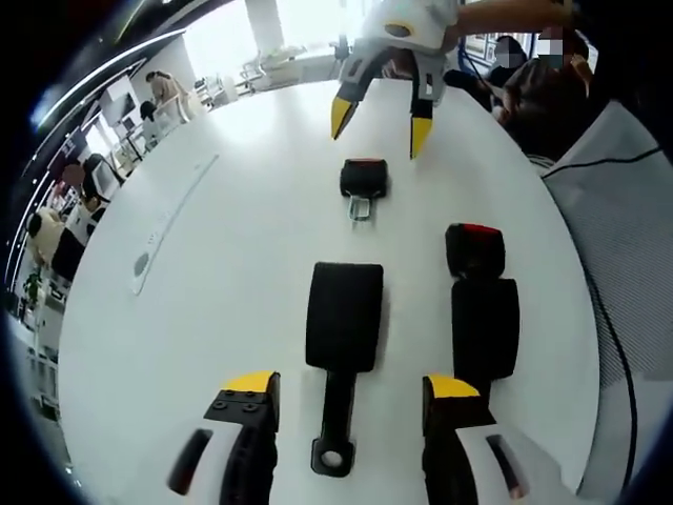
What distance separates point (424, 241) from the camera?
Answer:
The camera sees point (424, 241) at a depth of 0.188 meters.
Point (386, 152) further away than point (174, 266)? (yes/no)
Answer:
Yes.
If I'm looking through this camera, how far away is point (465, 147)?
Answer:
From the viewpoint of this photo, point (465, 147) is 0.259 meters away.
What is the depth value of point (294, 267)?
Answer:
Along the camera's viewing axis, point (294, 267) is 0.187 meters out.
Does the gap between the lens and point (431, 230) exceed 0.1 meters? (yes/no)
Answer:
Yes.
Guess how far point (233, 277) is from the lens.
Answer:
From where the picture was taken, point (233, 277) is about 0.188 meters away.
